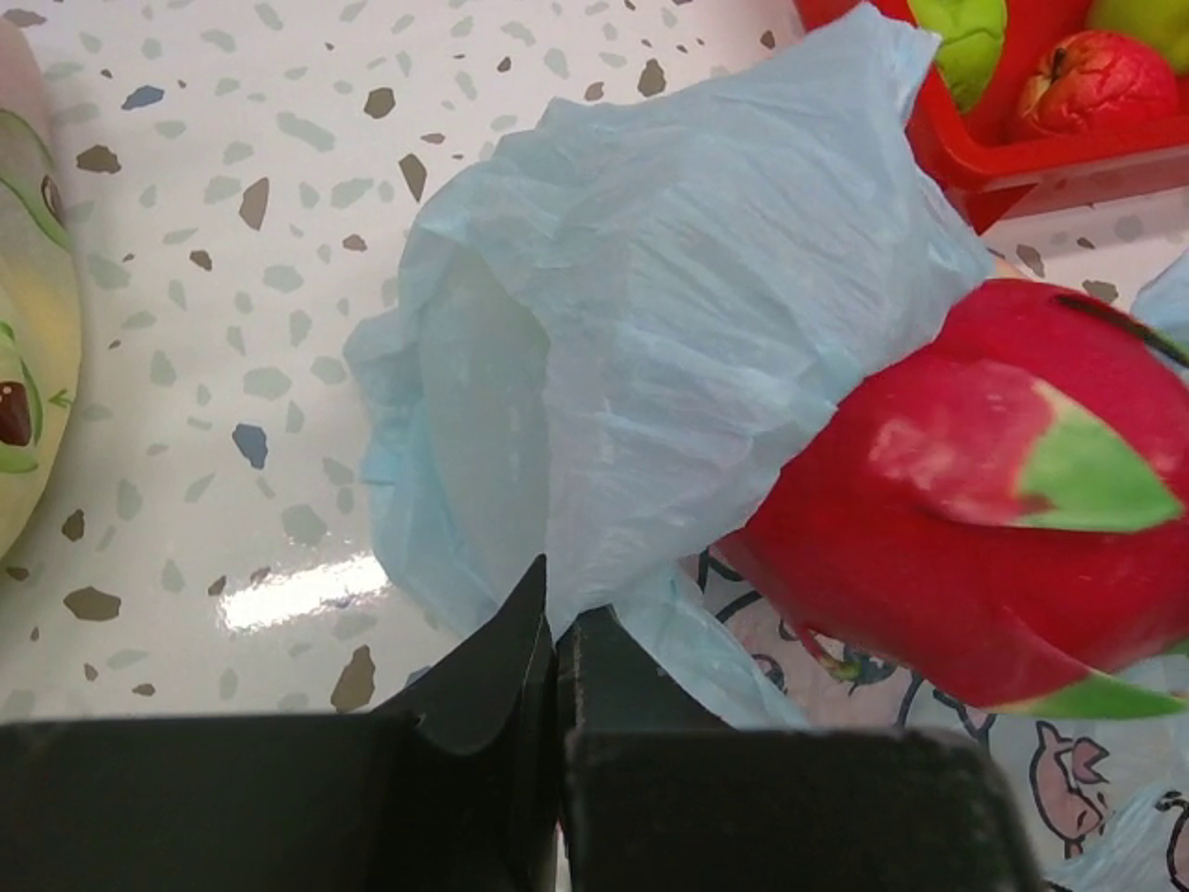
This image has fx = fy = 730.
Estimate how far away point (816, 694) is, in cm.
30.2
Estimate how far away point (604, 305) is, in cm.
12.0
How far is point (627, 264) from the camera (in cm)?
11.9
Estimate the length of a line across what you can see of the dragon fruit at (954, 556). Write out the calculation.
Physical size ≈ 7.7 cm
Endpoints: (954, 307), (954, 695)
Size in pixels = 695 - 307 = 388 px
